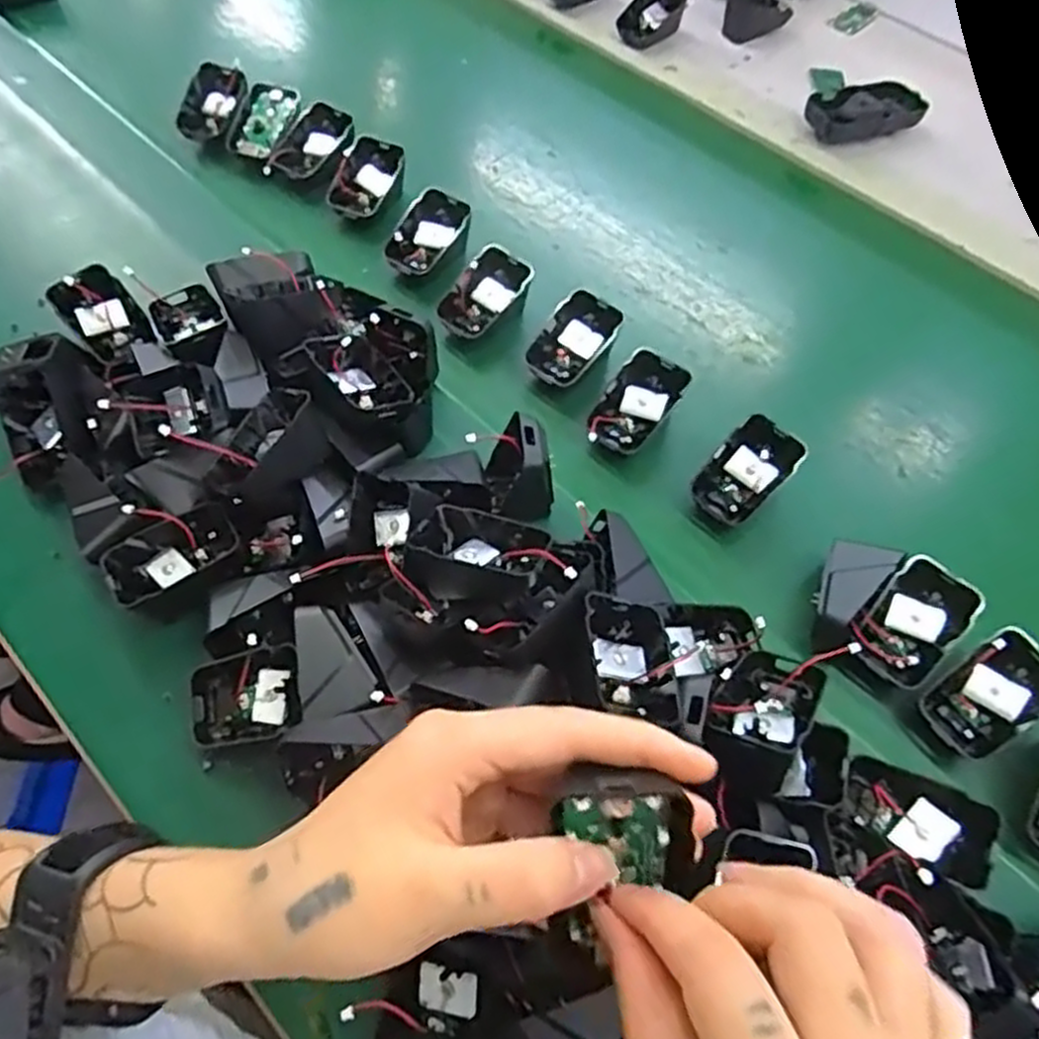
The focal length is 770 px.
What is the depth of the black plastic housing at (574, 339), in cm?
53.2
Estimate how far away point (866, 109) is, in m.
0.679
